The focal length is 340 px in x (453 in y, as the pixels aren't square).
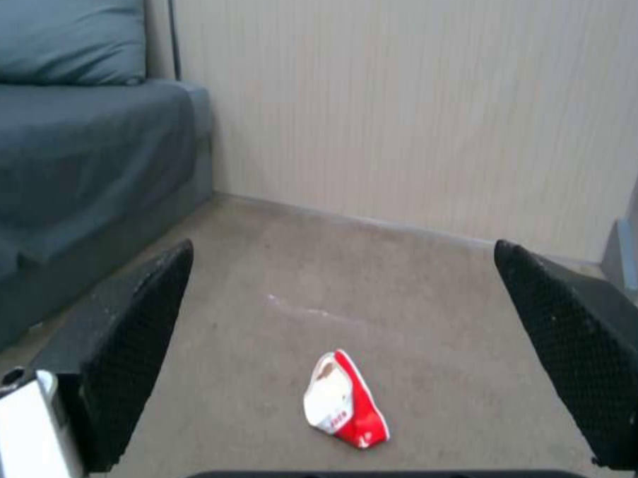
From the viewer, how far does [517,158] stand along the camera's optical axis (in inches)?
37.36

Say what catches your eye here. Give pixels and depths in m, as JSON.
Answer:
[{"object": "red-and-white packet", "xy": [343, 400], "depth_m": 0.542}]

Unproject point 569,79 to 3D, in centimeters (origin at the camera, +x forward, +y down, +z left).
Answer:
(85.4, -29.6, -61.9)

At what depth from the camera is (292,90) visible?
3.543 feet

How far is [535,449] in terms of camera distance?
52.7 centimetres

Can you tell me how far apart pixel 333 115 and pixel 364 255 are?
0.343 m

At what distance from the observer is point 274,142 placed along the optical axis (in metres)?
1.156

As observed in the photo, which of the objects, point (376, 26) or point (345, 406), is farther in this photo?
point (376, 26)

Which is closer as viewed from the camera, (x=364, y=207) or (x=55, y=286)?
(x=55, y=286)

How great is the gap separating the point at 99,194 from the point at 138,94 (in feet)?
0.903

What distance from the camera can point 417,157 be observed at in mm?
1032

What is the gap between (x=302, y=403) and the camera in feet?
1.921

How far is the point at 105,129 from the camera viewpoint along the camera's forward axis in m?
0.755

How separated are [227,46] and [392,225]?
0.681 meters

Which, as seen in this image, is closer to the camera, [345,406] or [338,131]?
[345,406]

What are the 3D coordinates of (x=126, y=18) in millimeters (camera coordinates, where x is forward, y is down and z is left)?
(1019, -493, 575)

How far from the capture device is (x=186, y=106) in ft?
3.367

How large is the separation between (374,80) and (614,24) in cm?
55.2
